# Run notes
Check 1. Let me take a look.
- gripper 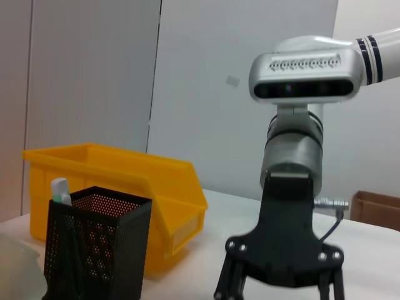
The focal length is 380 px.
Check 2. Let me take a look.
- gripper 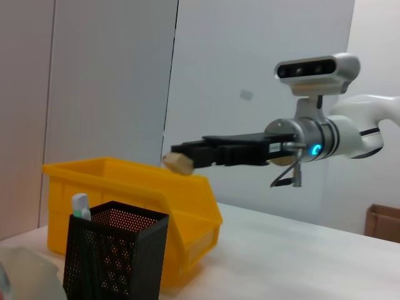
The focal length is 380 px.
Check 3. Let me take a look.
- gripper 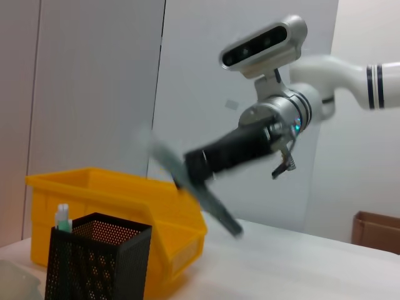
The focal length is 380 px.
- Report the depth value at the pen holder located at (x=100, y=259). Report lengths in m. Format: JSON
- {"estimate_m": 0.338}
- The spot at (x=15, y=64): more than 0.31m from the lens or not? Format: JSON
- {"estimate": true}
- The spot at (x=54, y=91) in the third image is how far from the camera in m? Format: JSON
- {"estimate_m": 0.624}
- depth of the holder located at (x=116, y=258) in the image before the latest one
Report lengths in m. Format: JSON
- {"estimate_m": 0.340}
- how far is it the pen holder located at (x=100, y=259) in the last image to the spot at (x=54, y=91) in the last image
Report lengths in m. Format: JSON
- {"estimate_m": 0.375}
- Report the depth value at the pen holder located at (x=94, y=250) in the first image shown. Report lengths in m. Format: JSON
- {"estimate_m": 0.336}
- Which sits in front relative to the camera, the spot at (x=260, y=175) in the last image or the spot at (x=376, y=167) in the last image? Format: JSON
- {"estimate": "spot at (x=260, y=175) in the last image"}
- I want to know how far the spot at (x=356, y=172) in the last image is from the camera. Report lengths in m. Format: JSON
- {"estimate_m": 2.561}
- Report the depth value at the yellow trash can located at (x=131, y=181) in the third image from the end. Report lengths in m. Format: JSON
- {"estimate_m": 0.442}
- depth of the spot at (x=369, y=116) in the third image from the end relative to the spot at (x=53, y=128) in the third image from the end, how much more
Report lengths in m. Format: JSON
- {"estimate_m": 1.867}
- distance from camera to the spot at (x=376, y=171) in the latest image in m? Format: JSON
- {"estimate_m": 2.527}
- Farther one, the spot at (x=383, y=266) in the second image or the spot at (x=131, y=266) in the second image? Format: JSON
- {"estimate": "spot at (x=383, y=266) in the second image"}
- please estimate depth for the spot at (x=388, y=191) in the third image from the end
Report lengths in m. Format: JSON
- {"estimate_m": 2.526}
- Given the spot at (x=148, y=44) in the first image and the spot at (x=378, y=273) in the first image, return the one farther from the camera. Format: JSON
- {"estimate": "spot at (x=148, y=44) in the first image"}
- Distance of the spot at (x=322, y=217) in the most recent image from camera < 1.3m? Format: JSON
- {"estimate": false}
